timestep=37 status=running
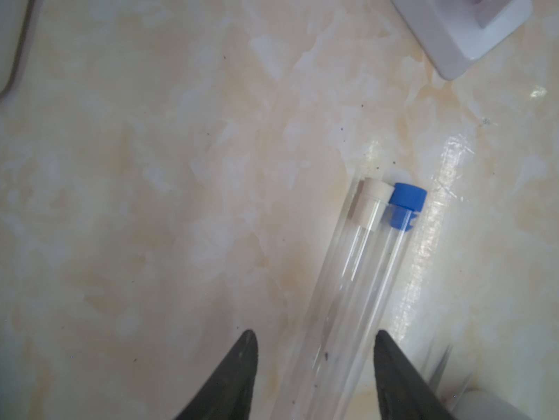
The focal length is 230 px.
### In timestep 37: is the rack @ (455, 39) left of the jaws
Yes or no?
No

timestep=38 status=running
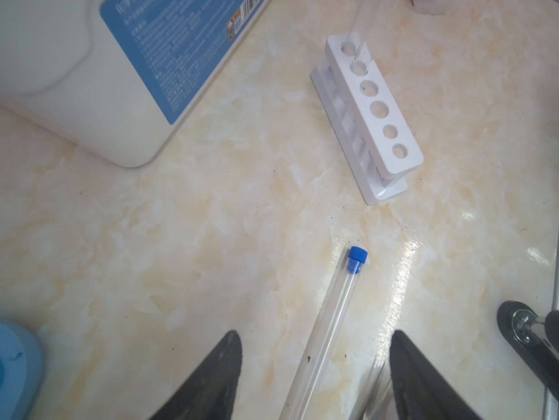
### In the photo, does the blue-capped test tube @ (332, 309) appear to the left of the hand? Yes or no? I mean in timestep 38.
No

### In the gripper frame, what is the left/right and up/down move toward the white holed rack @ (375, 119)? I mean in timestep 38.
You'd go 56 millimetres right and 61 millimetres up.

